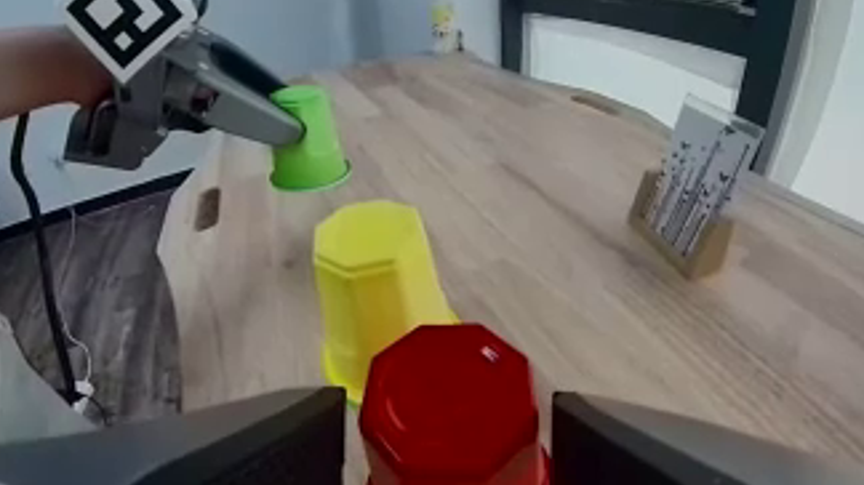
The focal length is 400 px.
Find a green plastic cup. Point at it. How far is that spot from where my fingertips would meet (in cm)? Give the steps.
Where the fingertips would meet: pixel (425, 382), depth ≈ 10.7 cm
Green plastic cup: pixel (302, 166), depth ≈ 32.4 cm
Forward = object depth − fingertip depth = 32.4 − 10.7 = 21.7 cm
Right of the fingertips ≈ -11.7 cm
Down from the fingertips ≈ -7.6 cm
Distance = √(forward² + right² + down²) = √(21.7² + (-11.7)² + (-7.6)²) = 25.8 cm
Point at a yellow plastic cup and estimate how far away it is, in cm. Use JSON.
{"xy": [374, 267], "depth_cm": 14.6}
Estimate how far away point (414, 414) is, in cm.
9.1
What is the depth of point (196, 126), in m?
0.28
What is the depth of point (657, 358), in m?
0.27
